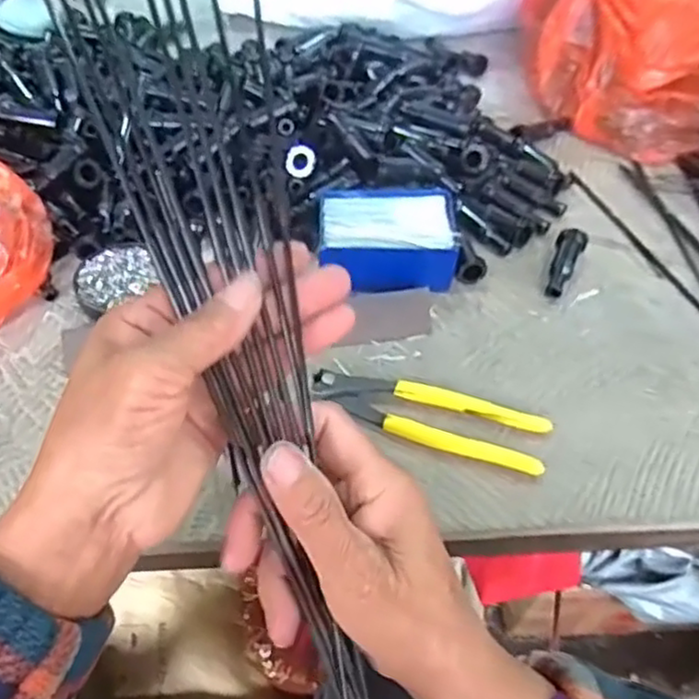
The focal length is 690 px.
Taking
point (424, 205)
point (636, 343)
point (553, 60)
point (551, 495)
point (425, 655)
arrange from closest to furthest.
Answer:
point (425, 655) < point (551, 495) < point (636, 343) < point (424, 205) < point (553, 60)

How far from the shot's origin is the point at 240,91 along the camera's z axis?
68.8cm

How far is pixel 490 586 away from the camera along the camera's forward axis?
880 millimetres

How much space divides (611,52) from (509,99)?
10.5 centimetres

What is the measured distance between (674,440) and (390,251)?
242 millimetres

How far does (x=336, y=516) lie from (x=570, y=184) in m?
0.549

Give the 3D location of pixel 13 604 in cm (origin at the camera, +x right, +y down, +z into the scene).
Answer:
(-10.8, 8.2, 20.4)

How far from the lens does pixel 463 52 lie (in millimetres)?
851

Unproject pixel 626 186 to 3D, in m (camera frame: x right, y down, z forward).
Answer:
(0.253, -0.150, 0.703)

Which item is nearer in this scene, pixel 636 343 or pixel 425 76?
pixel 636 343

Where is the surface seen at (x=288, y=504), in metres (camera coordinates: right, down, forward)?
(-0.023, 0.057, 0.246)

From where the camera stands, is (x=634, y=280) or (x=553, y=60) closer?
(x=634, y=280)

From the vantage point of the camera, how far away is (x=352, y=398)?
0.490 meters

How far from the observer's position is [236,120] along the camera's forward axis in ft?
2.174

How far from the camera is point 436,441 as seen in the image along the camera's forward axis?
1.578 ft

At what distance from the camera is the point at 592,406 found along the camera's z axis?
516mm

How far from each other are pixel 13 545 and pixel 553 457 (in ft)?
1.193

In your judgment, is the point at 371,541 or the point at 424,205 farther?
the point at 424,205

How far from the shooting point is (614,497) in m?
0.468

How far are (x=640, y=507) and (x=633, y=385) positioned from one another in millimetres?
101

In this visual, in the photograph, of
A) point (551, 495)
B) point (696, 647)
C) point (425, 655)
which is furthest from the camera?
point (696, 647)

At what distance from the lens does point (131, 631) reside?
102.6 centimetres

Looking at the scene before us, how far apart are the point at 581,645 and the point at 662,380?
828 millimetres
